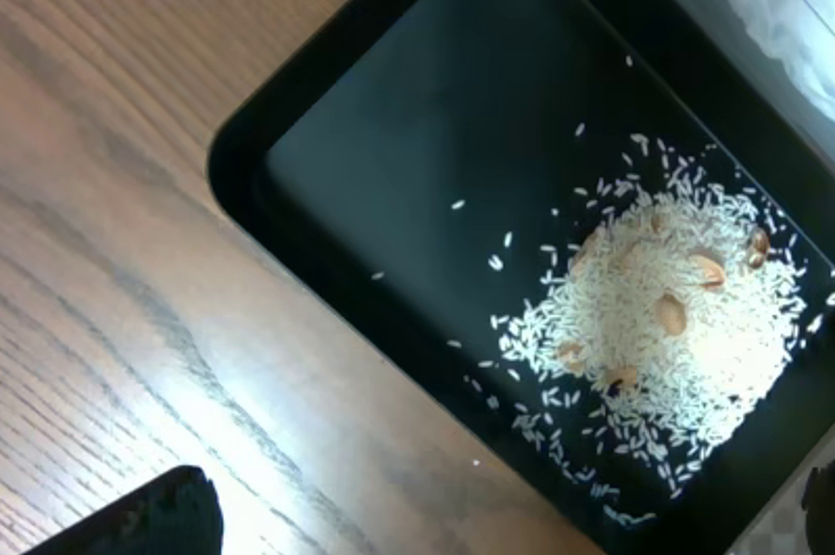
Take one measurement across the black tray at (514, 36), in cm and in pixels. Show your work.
True size ≈ 28.1 cm
Opposite edges: (351, 1), (803, 453)
Size in the image = √((803 - 351)² + (453 - 1)²) = 639 px
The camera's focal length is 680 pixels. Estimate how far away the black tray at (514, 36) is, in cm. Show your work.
Depth = focal length · true size / size in the image = 680 · 28.1 / 639 = 29.9 cm
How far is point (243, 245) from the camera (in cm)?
28.9
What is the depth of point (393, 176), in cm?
30.0
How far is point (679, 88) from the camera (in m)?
0.319
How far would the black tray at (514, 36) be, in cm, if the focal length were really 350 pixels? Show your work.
Depth = focal length · true size / size in the image = 350 · 28.1 / 639 = 15.4 cm
